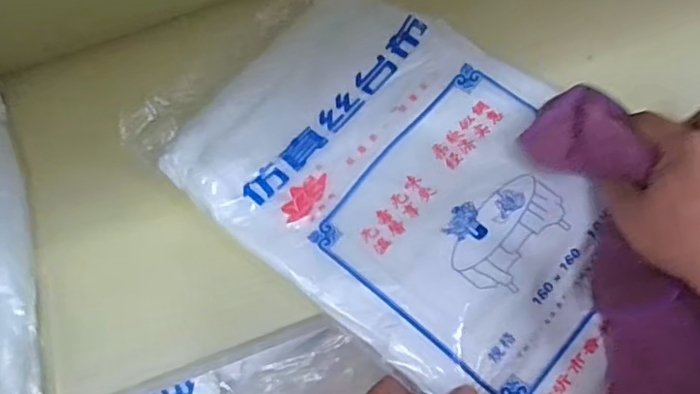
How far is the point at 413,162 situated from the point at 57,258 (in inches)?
10.67

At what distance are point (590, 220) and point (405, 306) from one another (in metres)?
0.139

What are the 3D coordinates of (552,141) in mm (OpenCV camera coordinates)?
(128, -35, 381)

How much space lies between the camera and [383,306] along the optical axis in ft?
1.330

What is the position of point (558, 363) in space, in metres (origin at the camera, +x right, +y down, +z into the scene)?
(0.135, 0.108, 0.383)

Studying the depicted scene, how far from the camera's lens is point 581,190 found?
1.350ft

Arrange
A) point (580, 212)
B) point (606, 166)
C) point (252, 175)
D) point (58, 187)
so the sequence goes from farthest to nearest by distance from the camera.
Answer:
1. point (58, 187)
2. point (252, 175)
3. point (580, 212)
4. point (606, 166)

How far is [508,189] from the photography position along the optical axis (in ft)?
1.378

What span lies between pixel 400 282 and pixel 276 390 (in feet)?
0.812

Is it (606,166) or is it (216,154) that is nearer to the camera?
(606,166)

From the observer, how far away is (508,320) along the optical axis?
398 millimetres

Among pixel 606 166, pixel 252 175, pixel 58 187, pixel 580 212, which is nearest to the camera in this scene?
pixel 606 166

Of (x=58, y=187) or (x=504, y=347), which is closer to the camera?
(x=504, y=347)

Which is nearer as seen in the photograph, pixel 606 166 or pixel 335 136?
pixel 606 166

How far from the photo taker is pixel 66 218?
49.1cm

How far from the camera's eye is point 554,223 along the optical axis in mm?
408

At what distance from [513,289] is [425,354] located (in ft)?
0.240

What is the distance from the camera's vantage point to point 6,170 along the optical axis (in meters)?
0.501

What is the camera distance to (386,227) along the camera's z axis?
428mm

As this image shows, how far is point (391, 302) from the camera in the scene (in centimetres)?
40.4

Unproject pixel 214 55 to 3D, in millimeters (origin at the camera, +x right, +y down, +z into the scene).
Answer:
(-105, -111, 504)

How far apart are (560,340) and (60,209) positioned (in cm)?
38.1

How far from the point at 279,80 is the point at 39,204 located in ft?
0.671
